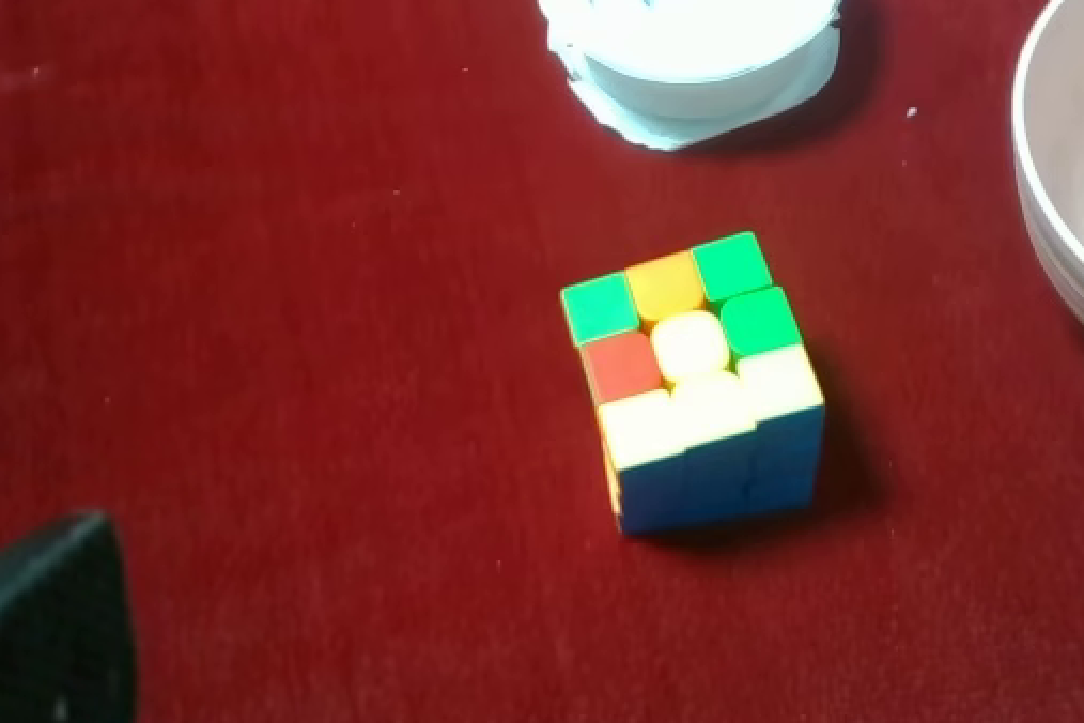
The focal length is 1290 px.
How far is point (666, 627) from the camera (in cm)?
34.7
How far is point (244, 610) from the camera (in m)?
0.359
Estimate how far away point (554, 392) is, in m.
0.386
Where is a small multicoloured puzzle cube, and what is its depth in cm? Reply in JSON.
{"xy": [702, 386], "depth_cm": 32.2}
